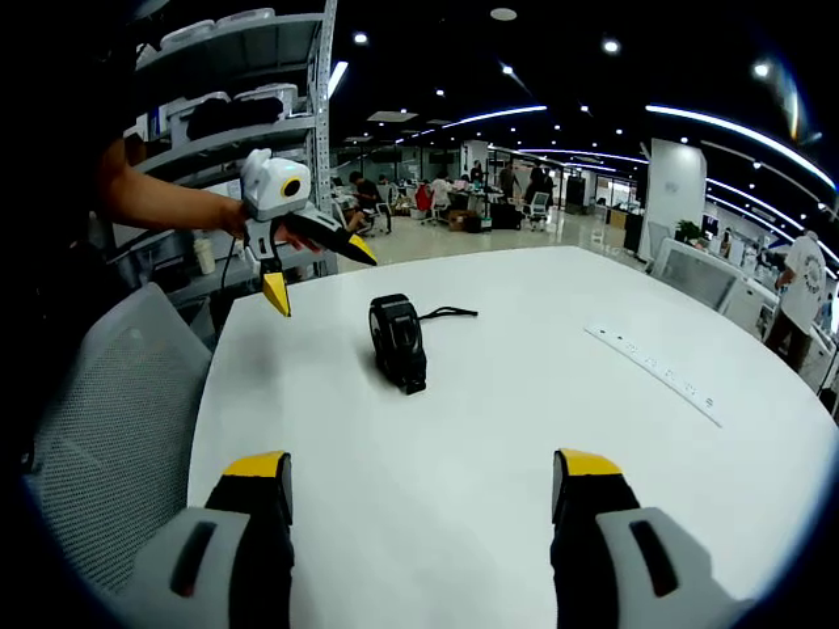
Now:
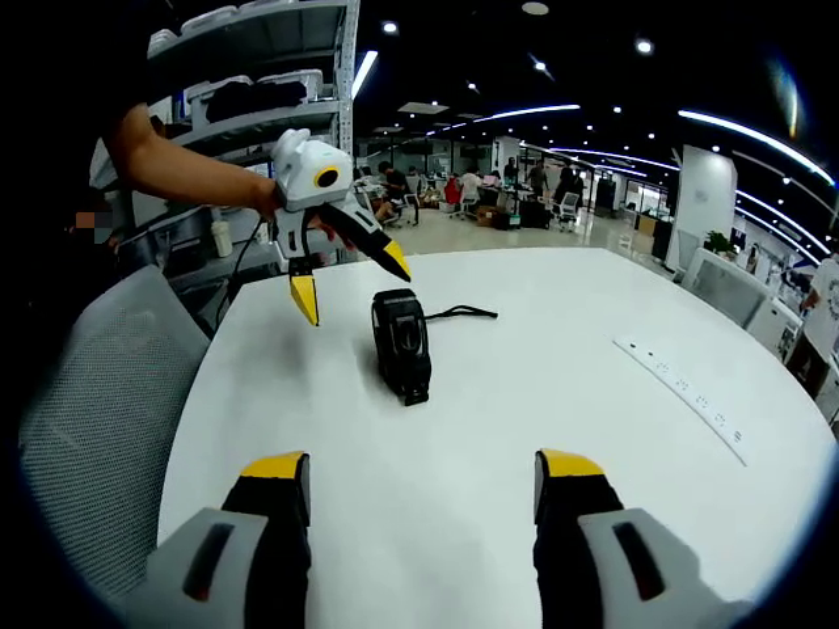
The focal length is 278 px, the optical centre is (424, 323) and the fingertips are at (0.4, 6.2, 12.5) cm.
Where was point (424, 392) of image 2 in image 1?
[423, 381]
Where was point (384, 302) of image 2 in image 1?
[382, 306]
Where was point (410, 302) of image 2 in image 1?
[405, 304]
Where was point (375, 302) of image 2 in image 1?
[373, 306]
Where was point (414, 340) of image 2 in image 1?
[411, 336]
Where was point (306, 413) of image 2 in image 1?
[311, 413]
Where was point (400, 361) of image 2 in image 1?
[398, 355]
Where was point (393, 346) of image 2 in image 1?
[393, 342]
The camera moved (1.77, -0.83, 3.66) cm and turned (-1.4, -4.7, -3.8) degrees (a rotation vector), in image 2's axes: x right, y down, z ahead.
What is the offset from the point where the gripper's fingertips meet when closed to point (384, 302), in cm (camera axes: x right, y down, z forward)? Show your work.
In image 1: (382, 306)
Lens distortion: small
With the camera's turn undone = (382, 306) rotated by (1.4, 4.7, 3.8) degrees = (406, 297)
Disparity in x = 406 - 384 = 22 px
Pixels from centre = 406 - 424 = -18 px
Depth = (focal length * move right - pixels from centre * move ahead) / disparity = (278 * 1.77 - (-18) * 3.66) / 22 = (492.06 - (-65.88)) / 22 = 557.94 / 22 = 25.4 cm
Right of the camera = (x - centre x) * depth / focal length = (384 - 424) * 25.4 / 278 = -3.7 cm
Down from the camera = (y - centre y) * depth / focal length = (302 - 323) * 25.4 / 278 = -1.9 cm
From the fingertips = (right, down, depth) - fingertips = (-3.7, -1.9, 25.4) - (0.4, 6.2, 12.5) = (-4.1, -8.1, 12.9) cm
Between the fingers? no
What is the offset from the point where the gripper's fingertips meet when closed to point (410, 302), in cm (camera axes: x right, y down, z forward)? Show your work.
In image 1: (405, 304)
Lens distortion: small
With the camera's turn undone = (405, 304) rotated by (1.4, 4.7, 3.8) degrees = (429, 297)
Disparity in x = 429 - 410 = 19 px
Pixels from centre = 429 - 424 = 5 px
Depth = (focal length * move right - pixels from centre * move ahead) / disparity = (278 * 1.77 - 5 * 3.66) / 19 = (492.06 - 18.3) / 19 = 473.76 / 19 = 24.9 cm
Right of the camera = (x - centre x) * depth / focal length = (410 - 424) * 24.9 / 278 = -1.3 cm
Down from the camera = (y - centre y) * depth / focal length = (302 - 323) * 24.9 / 278 = -1.9 cm
From the fingertips = (right, down, depth) - fingertips = (-1.3, -1.9, 24.9) - (0.4, 6.2, 12.5) = (-1.7, -8.1, 12.4) cm
Between the fingers? no
